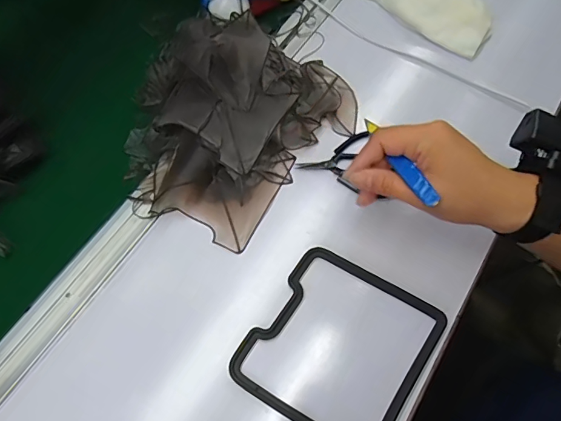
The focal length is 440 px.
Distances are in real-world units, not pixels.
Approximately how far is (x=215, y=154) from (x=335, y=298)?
0.189 metres

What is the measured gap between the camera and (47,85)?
0.644m

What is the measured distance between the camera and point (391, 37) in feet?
1.805

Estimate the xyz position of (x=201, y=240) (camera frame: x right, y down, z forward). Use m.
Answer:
(-0.078, 0.030, 0.443)

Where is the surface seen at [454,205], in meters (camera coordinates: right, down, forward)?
(0.136, -0.003, 0.340)

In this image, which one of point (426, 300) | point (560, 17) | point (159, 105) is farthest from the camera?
point (560, 17)

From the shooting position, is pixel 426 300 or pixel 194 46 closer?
pixel 426 300

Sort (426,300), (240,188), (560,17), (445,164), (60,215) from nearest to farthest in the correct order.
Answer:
1. (445,164)
2. (426,300)
3. (240,188)
4. (60,215)
5. (560,17)

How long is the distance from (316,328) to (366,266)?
0.247 ft

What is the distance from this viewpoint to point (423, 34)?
54.6 centimetres

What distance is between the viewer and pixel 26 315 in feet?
1.381

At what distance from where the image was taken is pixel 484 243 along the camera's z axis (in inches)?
15.77

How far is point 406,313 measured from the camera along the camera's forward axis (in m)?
0.405

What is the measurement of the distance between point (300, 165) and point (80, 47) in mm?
385

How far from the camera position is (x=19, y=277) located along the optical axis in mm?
583

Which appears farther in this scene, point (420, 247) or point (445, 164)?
point (420, 247)

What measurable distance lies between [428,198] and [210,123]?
0.788 ft

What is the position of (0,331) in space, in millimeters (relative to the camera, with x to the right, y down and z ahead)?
(-356, 155, 577)

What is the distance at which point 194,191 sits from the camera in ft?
1.491

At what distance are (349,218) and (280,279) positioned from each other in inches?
3.66

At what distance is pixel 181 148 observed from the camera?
0.466 meters

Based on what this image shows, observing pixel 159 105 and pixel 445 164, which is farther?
pixel 159 105

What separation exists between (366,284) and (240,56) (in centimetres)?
26.6
